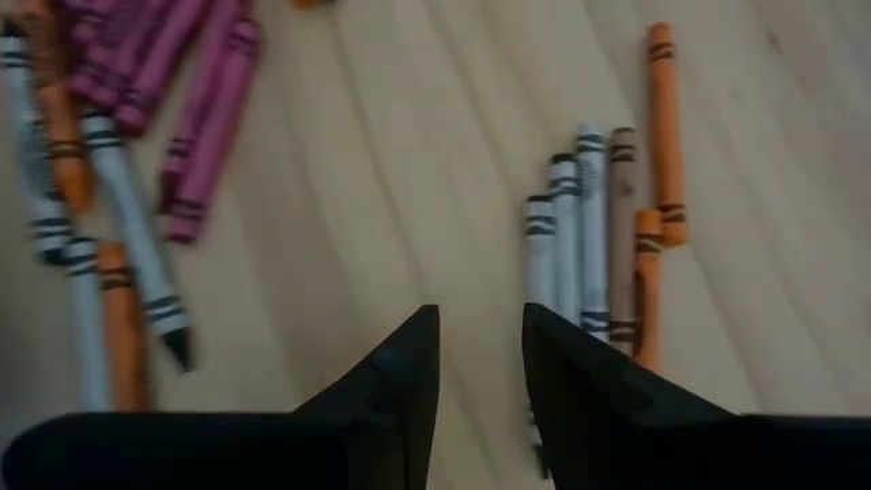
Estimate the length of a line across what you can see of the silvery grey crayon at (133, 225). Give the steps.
Actual span ≈ 9.1 cm
Opposite edges: (94, 111), (185, 371)
Span in pixels = sqrt((185 - 94)^2 + (371 - 111)^2) = 275 px
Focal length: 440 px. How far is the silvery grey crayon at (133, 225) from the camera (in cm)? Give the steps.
Distance from the camera = focal length * actual span / span in pixels = 440 * 9.1 / 275 = 14.6 cm
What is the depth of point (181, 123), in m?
0.147
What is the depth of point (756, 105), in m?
0.166
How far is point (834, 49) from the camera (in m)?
0.172
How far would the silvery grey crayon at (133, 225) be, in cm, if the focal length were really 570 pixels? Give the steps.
Distance from the camera = focal length * actual span / span in pixels = 570 * 9.1 / 275 = 18.9 cm
